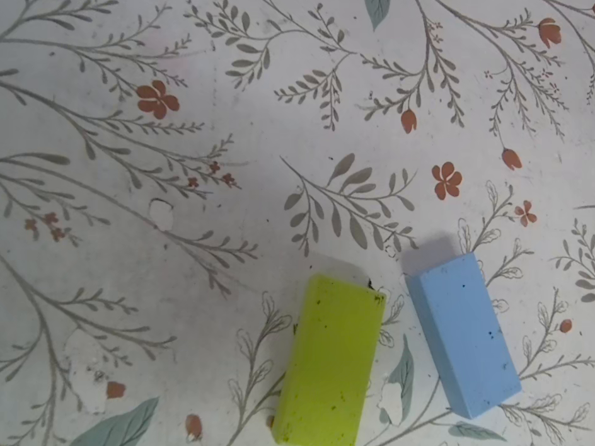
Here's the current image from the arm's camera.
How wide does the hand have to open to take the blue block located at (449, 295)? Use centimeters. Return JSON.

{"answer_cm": 3.1}

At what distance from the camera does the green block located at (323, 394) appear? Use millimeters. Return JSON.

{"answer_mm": 159}

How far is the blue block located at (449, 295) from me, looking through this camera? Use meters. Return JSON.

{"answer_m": 0.179}

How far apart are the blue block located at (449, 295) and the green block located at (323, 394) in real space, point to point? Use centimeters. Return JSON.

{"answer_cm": 6.5}

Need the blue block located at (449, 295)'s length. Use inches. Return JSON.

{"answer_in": 2.4}

